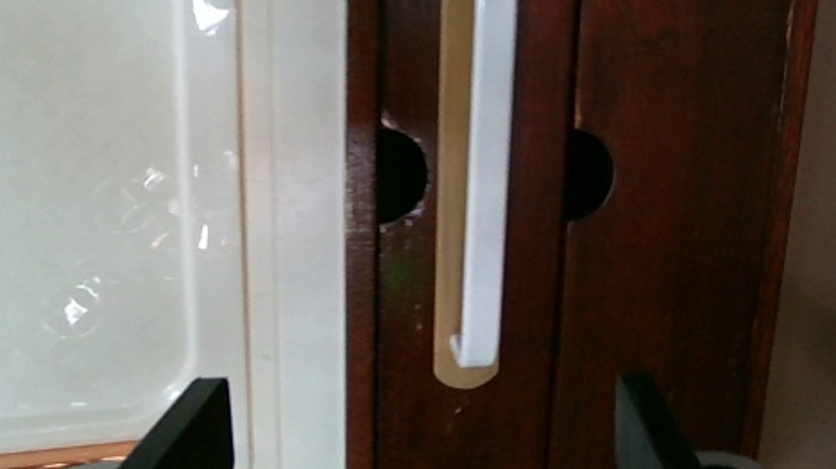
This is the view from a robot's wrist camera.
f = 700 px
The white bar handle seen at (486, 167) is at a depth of 260 mm.
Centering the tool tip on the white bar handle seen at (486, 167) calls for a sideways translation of 19 mm to the right.
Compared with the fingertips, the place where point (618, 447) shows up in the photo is lower.
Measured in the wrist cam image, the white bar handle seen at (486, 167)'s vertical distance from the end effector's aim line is 23 mm up.
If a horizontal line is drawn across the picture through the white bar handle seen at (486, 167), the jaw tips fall below it.
